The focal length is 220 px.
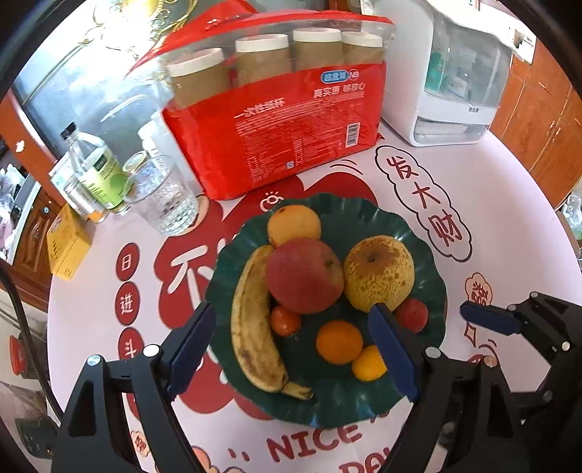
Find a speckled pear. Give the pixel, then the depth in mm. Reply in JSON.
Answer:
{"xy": [378, 276], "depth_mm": 161}

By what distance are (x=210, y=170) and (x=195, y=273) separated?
120mm

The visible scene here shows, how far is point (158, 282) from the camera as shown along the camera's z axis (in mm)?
246

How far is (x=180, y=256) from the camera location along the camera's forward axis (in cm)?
25.9

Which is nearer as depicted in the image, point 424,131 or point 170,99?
point 170,99

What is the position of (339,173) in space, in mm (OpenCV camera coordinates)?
(70, -102, 295)

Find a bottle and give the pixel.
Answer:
[95,163]

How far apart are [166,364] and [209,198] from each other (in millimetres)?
267

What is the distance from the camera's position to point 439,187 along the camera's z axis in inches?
10.52

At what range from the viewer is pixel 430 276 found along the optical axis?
0.626 ft

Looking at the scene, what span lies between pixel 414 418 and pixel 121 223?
0.425m

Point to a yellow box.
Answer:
(67, 243)

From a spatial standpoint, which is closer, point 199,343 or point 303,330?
point 199,343

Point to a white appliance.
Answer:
(451, 72)

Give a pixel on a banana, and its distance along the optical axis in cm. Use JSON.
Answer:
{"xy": [251, 320], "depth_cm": 17.8}

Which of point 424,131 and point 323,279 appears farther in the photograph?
point 424,131

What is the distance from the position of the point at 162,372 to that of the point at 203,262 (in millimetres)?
198

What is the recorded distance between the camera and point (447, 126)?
27.1cm

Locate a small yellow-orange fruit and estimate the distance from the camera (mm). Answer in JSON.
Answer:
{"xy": [367, 364], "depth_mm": 158}

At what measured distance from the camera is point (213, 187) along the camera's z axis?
0.261m

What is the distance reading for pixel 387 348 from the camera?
0.280ft

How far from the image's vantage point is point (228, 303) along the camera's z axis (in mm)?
203

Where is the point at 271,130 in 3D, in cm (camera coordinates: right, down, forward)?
(-2.0, -12.4, 21.5)
